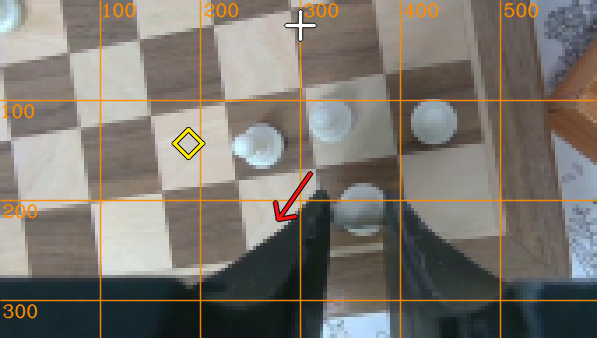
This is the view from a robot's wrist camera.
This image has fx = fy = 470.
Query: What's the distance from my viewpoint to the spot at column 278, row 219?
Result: 0.18 meters
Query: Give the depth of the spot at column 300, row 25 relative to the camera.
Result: 0.17 meters
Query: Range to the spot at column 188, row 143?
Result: 0.18 meters
